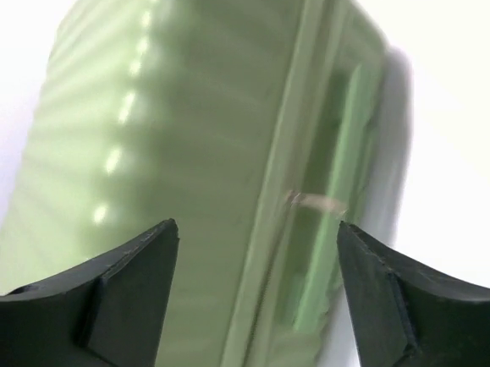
1. To tow the luggage at (186, 139) farther from the green side handle at (338, 181), which way should the robot drag it, left or right?
left
2. Once the image is turned upside down by a half-turn rotation, is the green side handle at (338, 181) on the left or right of the luggage at (186, 139)?
left
